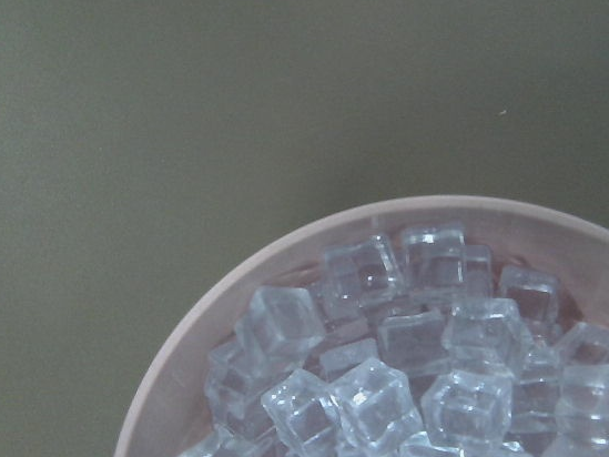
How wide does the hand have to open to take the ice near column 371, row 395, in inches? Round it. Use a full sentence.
A gripper closing on the ice near column 371, row 395 needs an opening of about 1 inch.
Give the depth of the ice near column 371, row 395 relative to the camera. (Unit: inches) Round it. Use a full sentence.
In this image, the depth of the ice near column 371, row 395 is roughly 7 inches.
